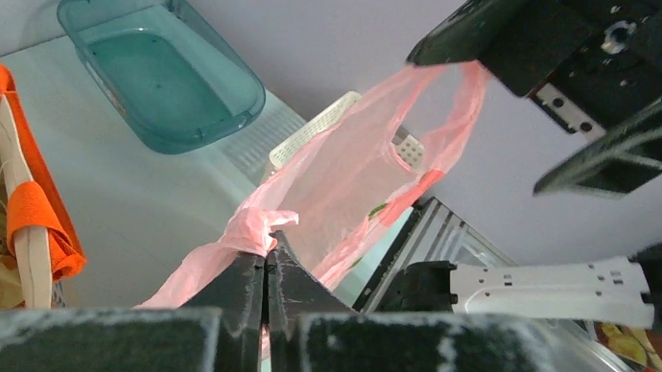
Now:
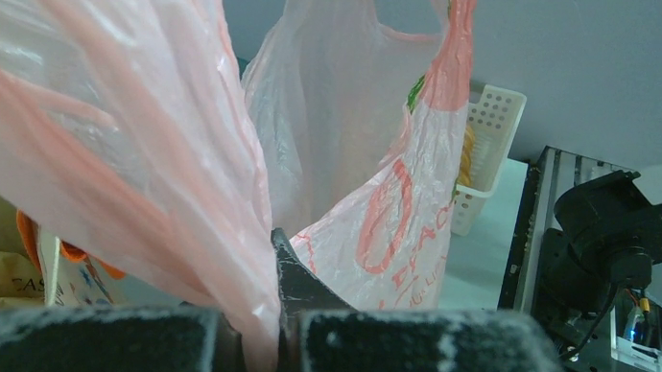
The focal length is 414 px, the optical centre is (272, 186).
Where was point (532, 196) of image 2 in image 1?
[406, 235]
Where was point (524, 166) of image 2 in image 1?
[411, 209]
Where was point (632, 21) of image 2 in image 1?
[521, 137]
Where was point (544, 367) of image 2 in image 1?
on the gripper
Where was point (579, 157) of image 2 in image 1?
[450, 213]
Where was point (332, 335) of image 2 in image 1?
on the gripper
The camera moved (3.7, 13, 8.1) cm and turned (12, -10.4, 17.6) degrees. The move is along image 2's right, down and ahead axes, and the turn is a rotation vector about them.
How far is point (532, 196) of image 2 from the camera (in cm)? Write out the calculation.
Same point in image 1: (406, 235)
Lens distortion: small
With the camera's turn undone = (406, 235) rotated by (-12, 10.4, -17.6) degrees = (526, 272)
Disparity in y = 272 - 196 = 76 px
Pixels from centre = 272 - 186 = 86 px
Depth = (focal length × move down - pixels from centre × move ahead) / disparity = (414 × 13 - 86 × 8.1) / 76 = (5382 - 696.6) / 76 = 4685.4 / 76 = 61.6 cm
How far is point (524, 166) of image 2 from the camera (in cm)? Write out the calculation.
Same point in image 1: (411, 209)
Lens distortion: small
With the camera's turn undone = (411, 209) rotated by (-12, 10.4, -17.6) degrees = (519, 242)
Disparity in y = 242 - 166 = 76 px
Pixels from centre = 242 - 186 = 56 px
Depth = (focal length × move down - pixels from centre × move ahead) / disparity = (414 × 13 - 56 × 8.1) / 76 = (5382 - 453.6) / 76 = 4928.4 / 76 = 64.8 cm
